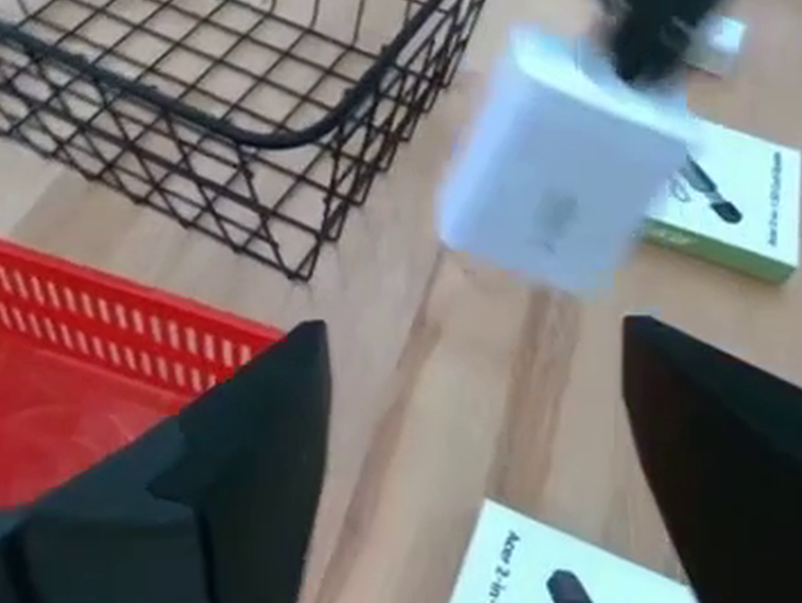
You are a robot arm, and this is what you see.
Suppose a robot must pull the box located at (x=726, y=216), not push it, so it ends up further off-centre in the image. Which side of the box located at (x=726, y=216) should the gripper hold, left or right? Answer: right
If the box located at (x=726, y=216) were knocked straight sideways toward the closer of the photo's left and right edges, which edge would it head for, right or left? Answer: right
